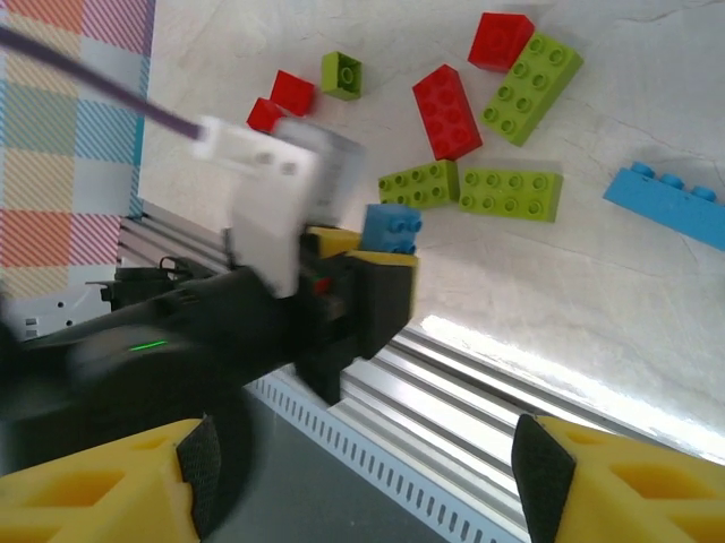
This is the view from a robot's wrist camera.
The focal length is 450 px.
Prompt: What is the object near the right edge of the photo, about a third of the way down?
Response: A long blue toy brick

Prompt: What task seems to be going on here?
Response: A robot arm seems to be picking up or moving toy building bricks on a table.

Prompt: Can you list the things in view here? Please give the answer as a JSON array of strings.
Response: ["red toy bricks", "lime green toy bricks", "blue toy bricks", "black robot arm with yellow-tipped gripper", "yellow gripper fingers at the bottom edge", "multicoloured checked cloth", "white table covering", "metal rail", "purple cable"]

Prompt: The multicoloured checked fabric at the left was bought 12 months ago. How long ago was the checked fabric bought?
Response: 12 months ago

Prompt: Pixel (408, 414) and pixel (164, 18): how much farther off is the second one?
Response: 24.3 centimetres

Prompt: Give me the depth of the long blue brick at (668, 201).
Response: 22.9 centimetres

